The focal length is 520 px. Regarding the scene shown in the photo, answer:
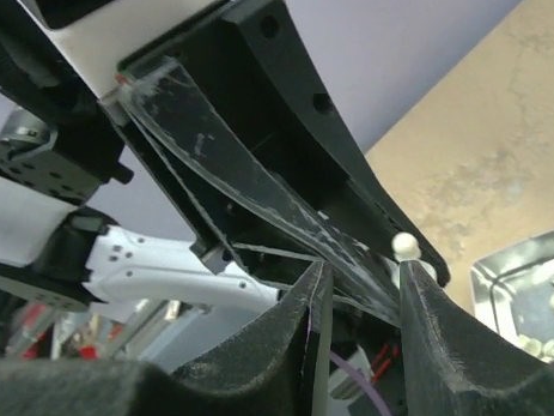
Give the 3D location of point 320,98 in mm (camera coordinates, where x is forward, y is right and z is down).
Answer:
(197, 17, -41)

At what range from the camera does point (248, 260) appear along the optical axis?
224 mm

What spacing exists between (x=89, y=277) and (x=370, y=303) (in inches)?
14.84

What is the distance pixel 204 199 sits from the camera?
206mm

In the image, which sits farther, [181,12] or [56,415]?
[181,12]

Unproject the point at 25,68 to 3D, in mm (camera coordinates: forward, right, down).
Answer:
(246, -106, -60)

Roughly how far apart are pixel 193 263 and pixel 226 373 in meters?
0.428

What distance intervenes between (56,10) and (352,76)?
564mm

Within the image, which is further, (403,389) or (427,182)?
(427,182)

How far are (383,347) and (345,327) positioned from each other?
0.085m

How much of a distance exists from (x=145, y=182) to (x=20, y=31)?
0.510 metres

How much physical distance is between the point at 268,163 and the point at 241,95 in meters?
0.028

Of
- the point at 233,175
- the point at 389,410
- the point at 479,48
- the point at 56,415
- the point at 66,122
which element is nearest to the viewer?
the point at 56,415

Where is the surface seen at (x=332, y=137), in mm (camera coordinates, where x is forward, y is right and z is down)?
(194, 21, -26)

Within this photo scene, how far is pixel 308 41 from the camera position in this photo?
2.164ft

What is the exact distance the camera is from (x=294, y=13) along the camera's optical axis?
63.8 centimetres

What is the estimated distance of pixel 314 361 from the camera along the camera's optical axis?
0.330 feet

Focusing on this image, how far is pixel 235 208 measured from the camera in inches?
8.26

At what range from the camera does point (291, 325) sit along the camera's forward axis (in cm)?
9.5

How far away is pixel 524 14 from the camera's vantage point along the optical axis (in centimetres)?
62.5

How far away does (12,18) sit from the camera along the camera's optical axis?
0.225 metres

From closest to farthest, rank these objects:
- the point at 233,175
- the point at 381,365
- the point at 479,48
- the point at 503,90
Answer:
the point at 233,175
the point at 381,365
the point at 503,90
the point at 479,48

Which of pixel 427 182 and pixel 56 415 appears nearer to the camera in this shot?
pixel 56 415
